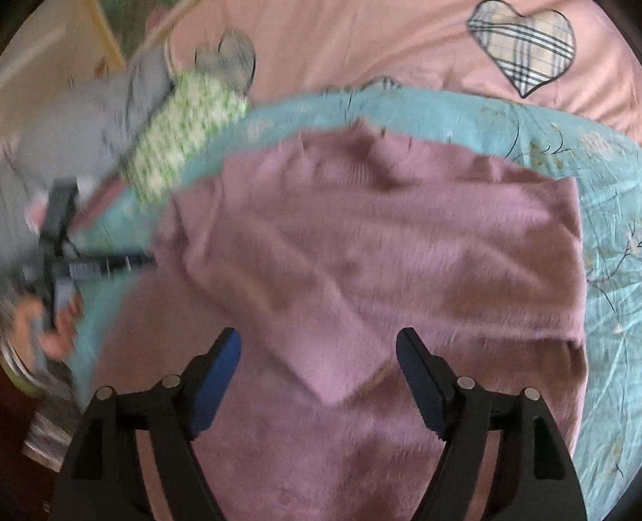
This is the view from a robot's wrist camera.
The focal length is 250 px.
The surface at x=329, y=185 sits 26.2 centimetres from the camera.
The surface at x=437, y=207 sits 19.1 centimetres from the camera.
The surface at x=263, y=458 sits 12.4 centimetres from the camera.
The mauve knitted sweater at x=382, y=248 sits 18.4 centimetres from the camera.
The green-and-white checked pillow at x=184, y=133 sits 44.6 centimetres from the camera.
